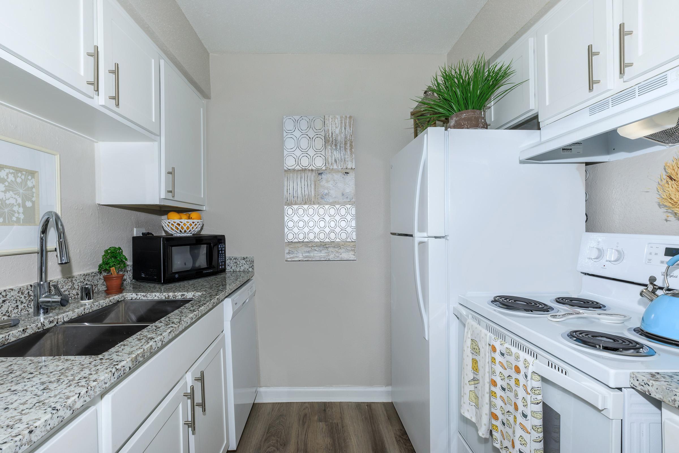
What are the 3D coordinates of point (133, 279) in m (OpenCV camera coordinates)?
(-1.19, 0.30, 2.19)

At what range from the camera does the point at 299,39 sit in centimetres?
253

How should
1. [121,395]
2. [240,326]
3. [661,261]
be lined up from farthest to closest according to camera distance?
[240,326] > [661,261] > [121,395]

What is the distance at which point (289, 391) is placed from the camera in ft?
9.00

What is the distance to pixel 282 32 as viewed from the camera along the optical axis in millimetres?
2441

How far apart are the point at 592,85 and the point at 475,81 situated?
0.60 meters

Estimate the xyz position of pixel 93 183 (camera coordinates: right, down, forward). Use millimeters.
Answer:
(-1252, -218, 1927)

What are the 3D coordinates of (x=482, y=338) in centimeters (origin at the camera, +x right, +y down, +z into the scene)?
(54, 42, 143)

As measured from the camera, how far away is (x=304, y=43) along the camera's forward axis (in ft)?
8.50

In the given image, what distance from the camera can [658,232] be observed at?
1.47 m

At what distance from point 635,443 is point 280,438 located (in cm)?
189

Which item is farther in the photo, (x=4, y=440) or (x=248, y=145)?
(x=248, y=145)

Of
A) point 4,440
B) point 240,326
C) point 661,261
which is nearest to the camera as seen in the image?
point 4,440

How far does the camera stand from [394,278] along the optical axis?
2.48 meters

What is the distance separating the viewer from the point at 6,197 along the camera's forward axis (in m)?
1.40

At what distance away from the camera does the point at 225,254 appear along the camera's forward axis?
260 cm

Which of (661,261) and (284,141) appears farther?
(284,141)

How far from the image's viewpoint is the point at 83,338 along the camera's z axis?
1.36 m

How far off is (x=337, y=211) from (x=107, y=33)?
5.53 feet

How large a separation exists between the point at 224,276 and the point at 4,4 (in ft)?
5.64

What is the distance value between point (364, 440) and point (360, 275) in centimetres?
105

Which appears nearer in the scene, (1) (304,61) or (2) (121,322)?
(2) (121,322)

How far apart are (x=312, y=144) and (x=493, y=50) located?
1286mm
